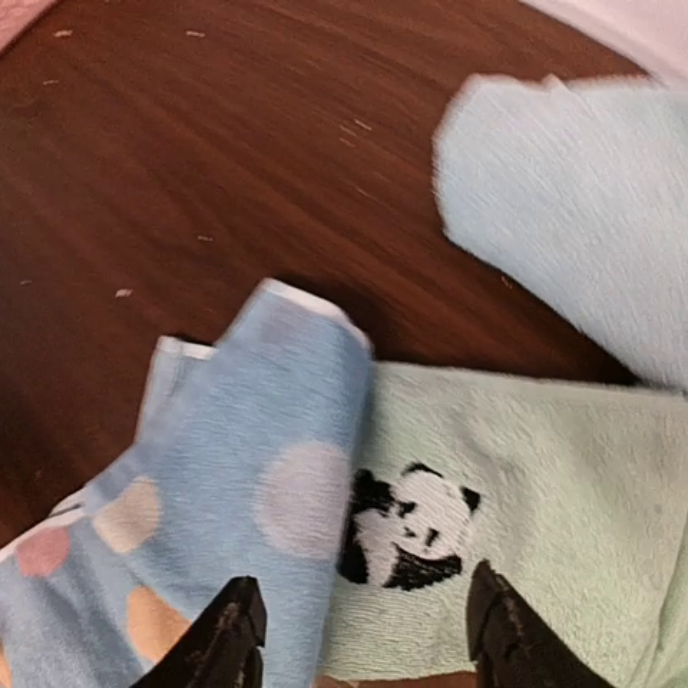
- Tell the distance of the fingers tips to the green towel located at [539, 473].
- 10.9 centimeters.
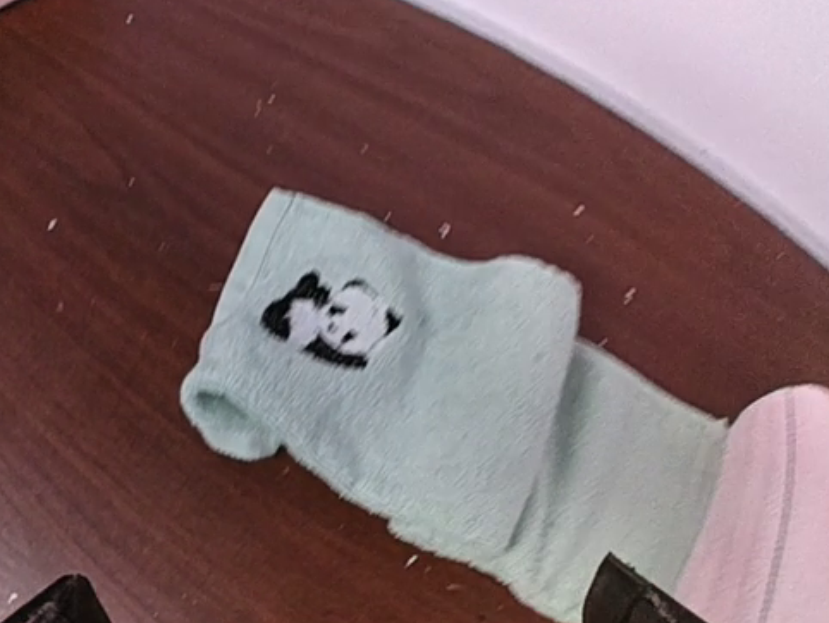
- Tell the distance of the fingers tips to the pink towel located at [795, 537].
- 20.9 centimeters.
